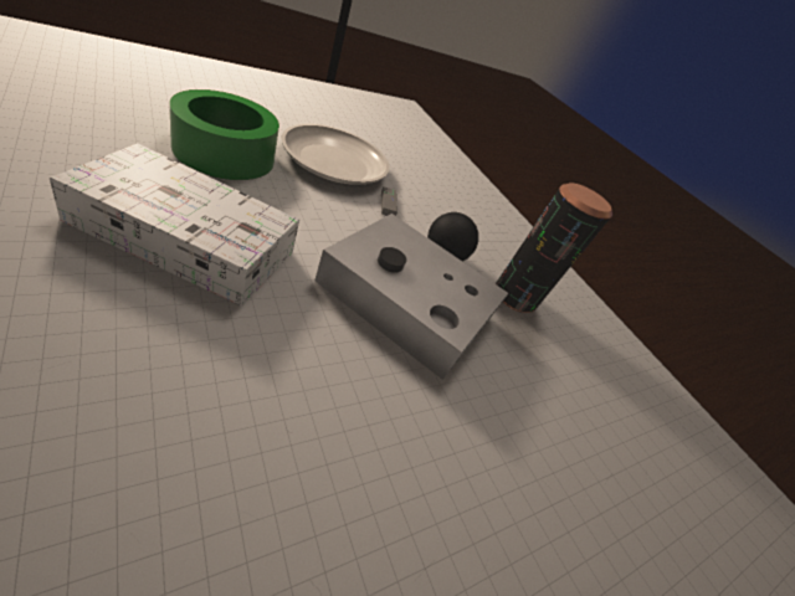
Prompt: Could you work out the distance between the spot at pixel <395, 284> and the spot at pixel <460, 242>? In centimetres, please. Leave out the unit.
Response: 11.3

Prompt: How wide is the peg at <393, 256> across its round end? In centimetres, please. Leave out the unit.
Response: 2.5

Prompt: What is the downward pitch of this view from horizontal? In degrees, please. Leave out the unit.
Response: 40

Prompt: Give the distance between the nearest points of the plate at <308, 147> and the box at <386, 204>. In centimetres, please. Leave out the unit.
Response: 0.9

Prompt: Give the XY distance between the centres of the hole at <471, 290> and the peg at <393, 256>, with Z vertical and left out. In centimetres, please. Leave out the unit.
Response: 8.0

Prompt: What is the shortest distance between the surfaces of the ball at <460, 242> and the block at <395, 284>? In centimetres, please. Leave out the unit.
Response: 1.5

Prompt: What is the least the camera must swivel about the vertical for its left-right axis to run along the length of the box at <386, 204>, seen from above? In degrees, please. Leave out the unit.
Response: 88

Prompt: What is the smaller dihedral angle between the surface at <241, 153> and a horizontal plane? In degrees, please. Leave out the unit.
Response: 90

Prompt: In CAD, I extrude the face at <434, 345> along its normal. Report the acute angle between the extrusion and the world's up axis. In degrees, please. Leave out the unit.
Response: 90

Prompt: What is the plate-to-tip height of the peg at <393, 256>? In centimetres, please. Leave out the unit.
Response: 0.8

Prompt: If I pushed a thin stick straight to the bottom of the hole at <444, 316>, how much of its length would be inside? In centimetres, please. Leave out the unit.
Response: 1.1

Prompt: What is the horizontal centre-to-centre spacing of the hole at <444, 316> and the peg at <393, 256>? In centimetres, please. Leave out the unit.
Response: 7.1

